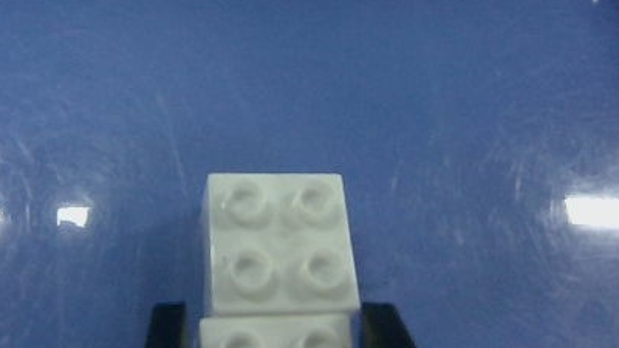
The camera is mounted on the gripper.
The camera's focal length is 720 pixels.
[INFO] the block at (277,257) grasp width (metres): 0.03
